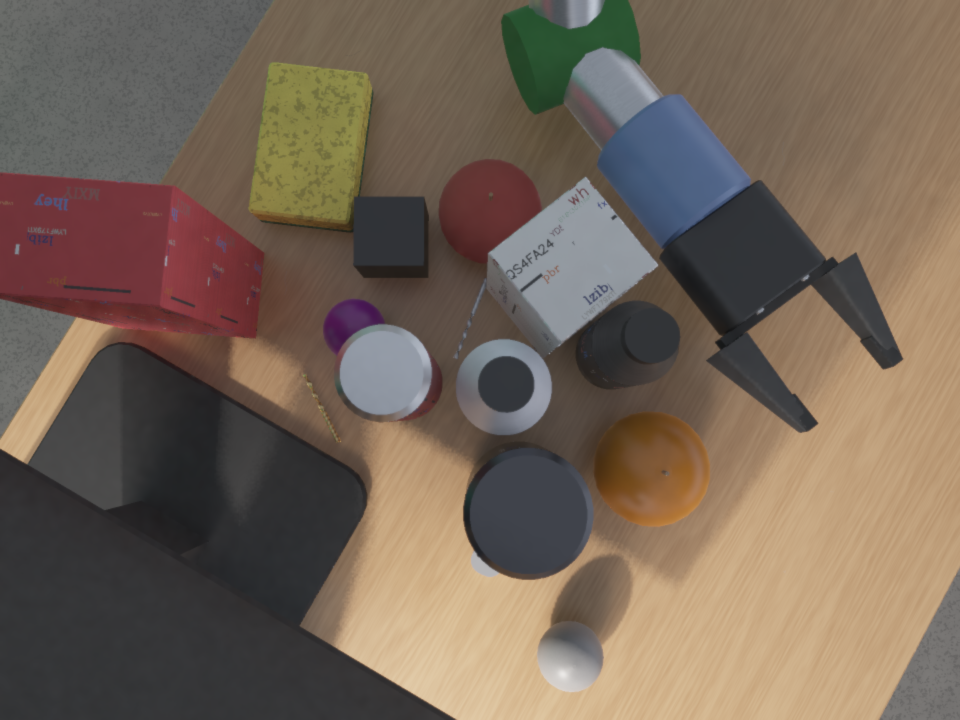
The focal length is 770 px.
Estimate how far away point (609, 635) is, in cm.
53.2
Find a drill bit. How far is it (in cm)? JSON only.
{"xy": [472, 314], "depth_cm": 54.5}
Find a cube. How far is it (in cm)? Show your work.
Location: (391, 236)
Endpoints: (391, 196), (391, 277)
Size in pixels = 277 - 196 = 81 px
Physical size ~ 5.5 cm
Distance from the camera = focal length * physical size / size in pixels = 770 * 5.5 / 81 = 52.3 cm
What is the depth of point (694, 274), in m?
0.449
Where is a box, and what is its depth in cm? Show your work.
Location: (565, 267)
Endpoints: (528, 222), (600, 312)
Size in pixels = sqrt((600 - 528)**2 + (312 - 222)**2) = 115 px
Physical size ~ 6.4 cm
Distance from the camera = focal length * physical size / size in pixels = 770 * 6.4 / 115 = 42.9 cm
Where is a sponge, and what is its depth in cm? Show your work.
Location: (311, 147)
Endpoints: (301, 226), (322, 68)
Size in pixels = sqrt((322 - 301)**2 + (226 - 68)**2) = 159 px
Physical size ~ 11.0 cm
Distance from the camera = focal length * physical size / size in pixels = 770 * 11.0 / 159 = 53.3 cm
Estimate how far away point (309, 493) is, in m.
0.529
